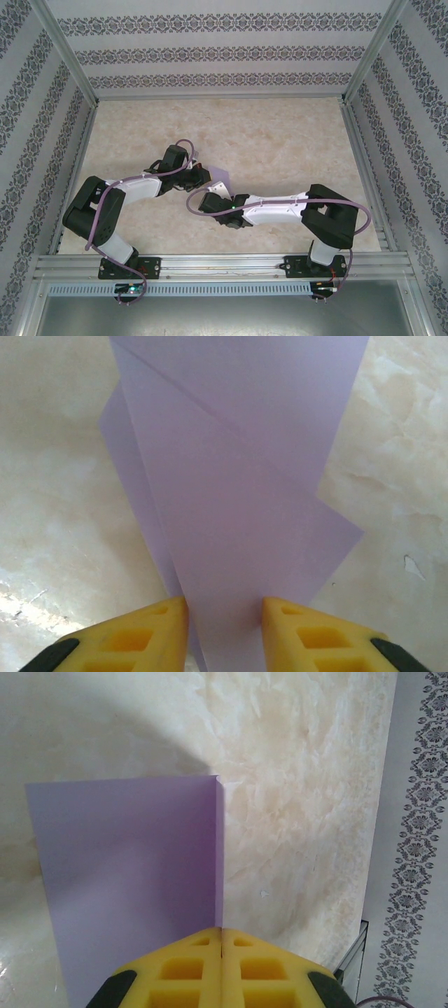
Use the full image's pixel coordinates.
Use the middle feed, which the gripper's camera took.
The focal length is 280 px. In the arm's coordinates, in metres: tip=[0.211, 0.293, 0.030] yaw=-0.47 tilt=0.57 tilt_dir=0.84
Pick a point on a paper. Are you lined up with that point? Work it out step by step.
Paper: pixel (238, 476)
Going straight down, the gripper lands at: (217, 596)
Offset right in the picture ≈ 0.009 m
Offset up in the picture ≈ 0.051 m
Picture right, in the arm's axes = (cos(yaw), sin(yaw)) = (cos(-0.47), sin(-0.47)) = (0.892, -0.453)
Picture up, in the arm's axes = (-sin(yaw), cos(yaw)) = (0.453, 0.892)
Move = offset right · picture right + offset up · picture up = 0.009 · (0.892, -0.453) + 0.051 · (0.453, 0.892) = (0.031, 0.041) m
Target = tip + move = (0.211, 0.293) + (0.031, 0.041) = (0.242, 0.334) m
Length of the move = √(0.031² + 0.041²) = 0.051 m
Lined up (within 0.02 m)? 0.051 ≥ 0.02, so no
